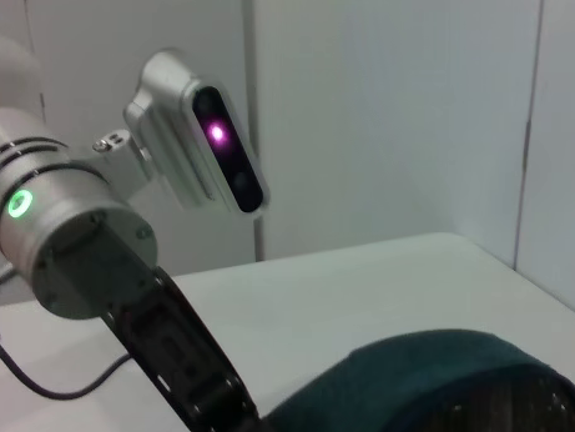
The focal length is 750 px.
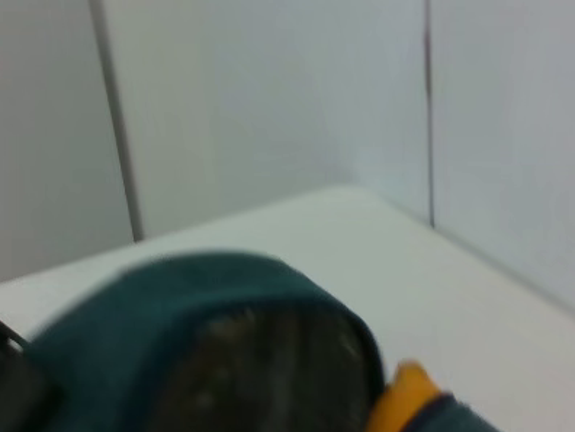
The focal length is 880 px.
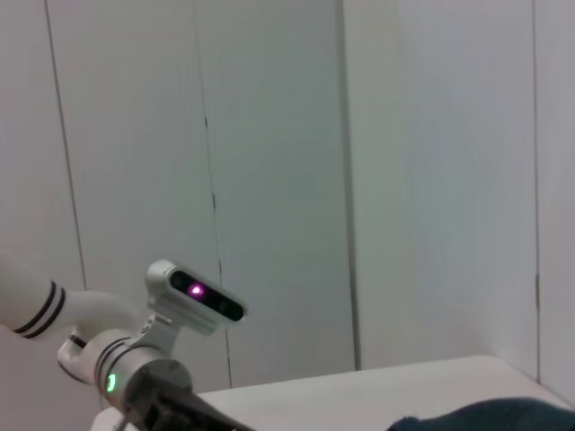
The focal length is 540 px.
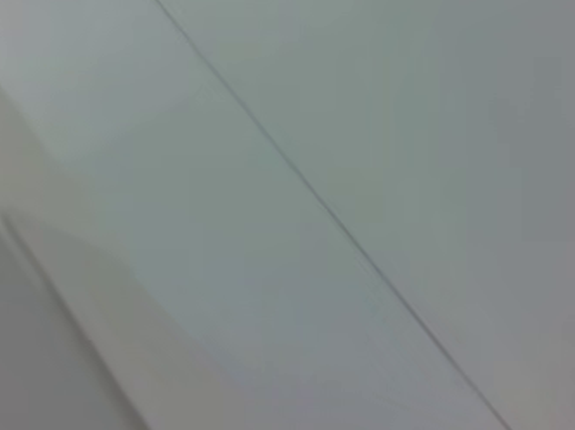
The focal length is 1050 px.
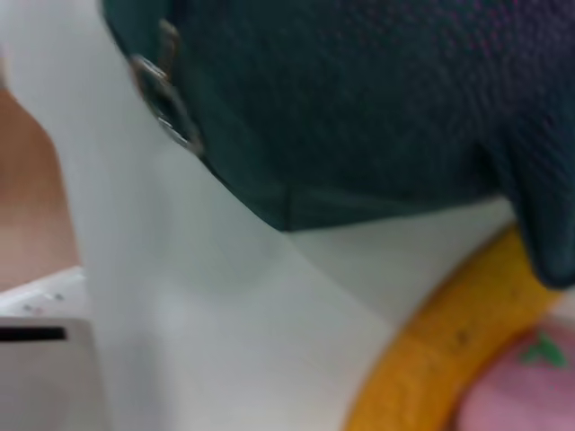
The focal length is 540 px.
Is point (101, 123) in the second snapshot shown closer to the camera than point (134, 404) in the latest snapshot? no
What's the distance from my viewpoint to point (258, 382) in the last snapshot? 267 mm
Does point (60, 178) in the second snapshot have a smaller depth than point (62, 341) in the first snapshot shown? no
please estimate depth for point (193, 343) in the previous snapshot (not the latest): 939 mm
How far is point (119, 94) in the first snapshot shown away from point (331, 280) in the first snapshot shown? 699 mm
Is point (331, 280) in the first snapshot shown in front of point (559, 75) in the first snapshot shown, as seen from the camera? no
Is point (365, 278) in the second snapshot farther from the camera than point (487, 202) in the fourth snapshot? yes
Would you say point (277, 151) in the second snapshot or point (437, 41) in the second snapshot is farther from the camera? point (277, 151) in the second snapshot
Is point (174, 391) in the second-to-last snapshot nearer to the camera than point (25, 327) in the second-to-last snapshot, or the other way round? point (174, 391) in the second-to-last snapshot
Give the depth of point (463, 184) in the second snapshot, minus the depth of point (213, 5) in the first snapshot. -655 mm
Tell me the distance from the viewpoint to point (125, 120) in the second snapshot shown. 1277 mm
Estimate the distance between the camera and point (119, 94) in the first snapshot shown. 1308 mm
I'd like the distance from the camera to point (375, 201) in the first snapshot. 970 mm
